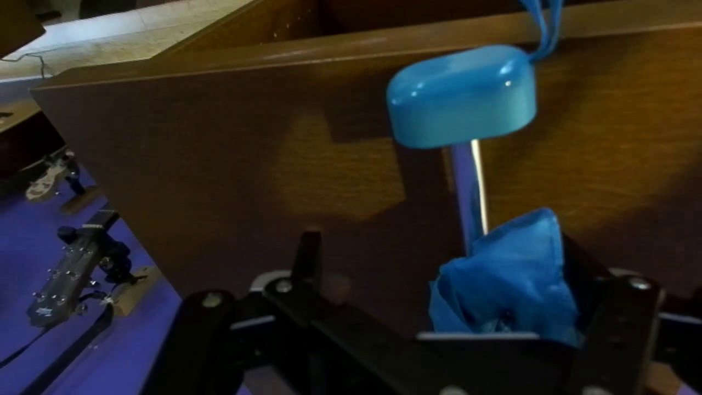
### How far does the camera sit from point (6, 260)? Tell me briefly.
It's 0.876 m away.

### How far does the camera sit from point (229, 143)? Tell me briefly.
It's 0.205 m away.

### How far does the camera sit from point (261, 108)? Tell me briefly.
It's 0.183 m away.

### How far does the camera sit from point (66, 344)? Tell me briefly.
It's 0.629 m away.

